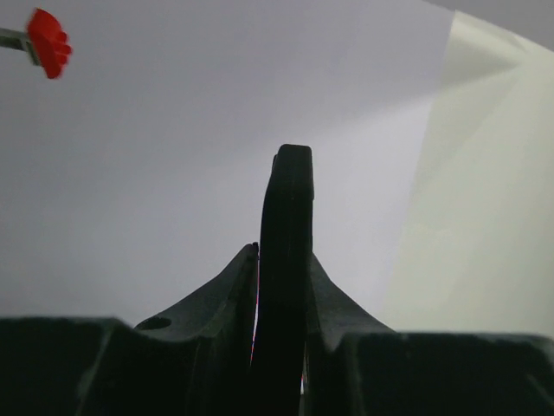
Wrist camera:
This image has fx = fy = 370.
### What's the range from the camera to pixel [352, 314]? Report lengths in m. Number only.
0.082

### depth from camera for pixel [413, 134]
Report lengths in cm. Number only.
82.3

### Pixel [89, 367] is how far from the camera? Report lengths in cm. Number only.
3.2

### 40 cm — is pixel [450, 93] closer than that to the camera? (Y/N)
N.

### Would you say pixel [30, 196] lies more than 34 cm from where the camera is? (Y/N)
Y.

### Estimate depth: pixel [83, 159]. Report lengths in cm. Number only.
66.0

